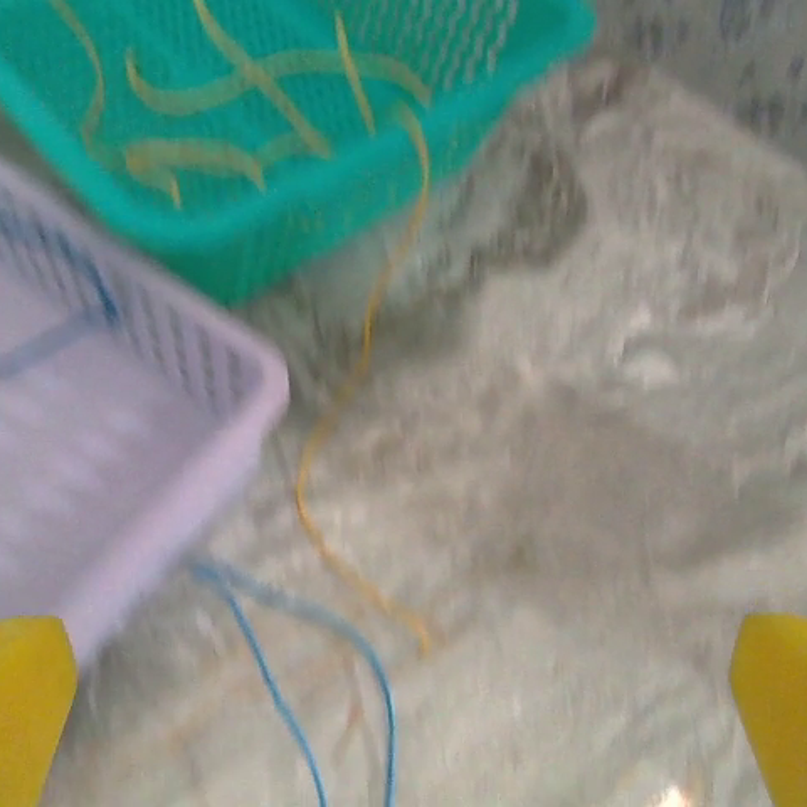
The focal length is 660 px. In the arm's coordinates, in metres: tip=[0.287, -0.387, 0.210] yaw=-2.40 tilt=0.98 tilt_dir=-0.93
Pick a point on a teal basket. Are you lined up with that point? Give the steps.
Teal basket: pixel (234, 236)
Going straight down, the gripper lands at: (328, 736)
Error right in the picture ≈ -0.046 m
Error up in the picture ≈ 0.152 m
Picture right, in the arm's axes = (cos(yaw), sin(yaw)) = (cos(-2.40), sin(-2.40)) = (-0.737, -0.675)
Picture up, in the arm's axes = (-sin(yaw), cos(yaw)) = (0.675, -0.737)
Move = error right × picture right + error up × picture up = -0.046 × (-0.737, -0.675) + 0.152 × (0.675, -0.737) = (0.137, -0.081) m
Target = tip + move = (0.287, -0.387) + (0.137, -0.081) = (0.424, -0.468) m
Length of the move = √(0.137² + (-0.081)²) = 0.159 m
Lined up (within 0.02 m)? 0.159 ≥ 0.02, so no
